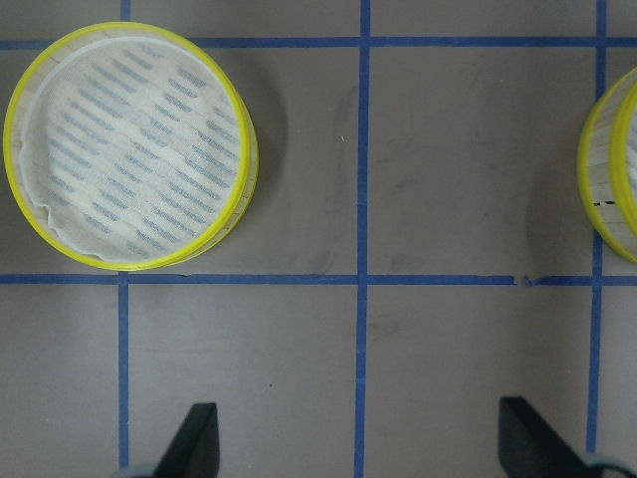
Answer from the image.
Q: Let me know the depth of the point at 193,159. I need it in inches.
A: 17.2 inches.
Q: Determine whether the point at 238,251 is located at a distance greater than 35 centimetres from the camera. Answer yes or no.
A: Yes.
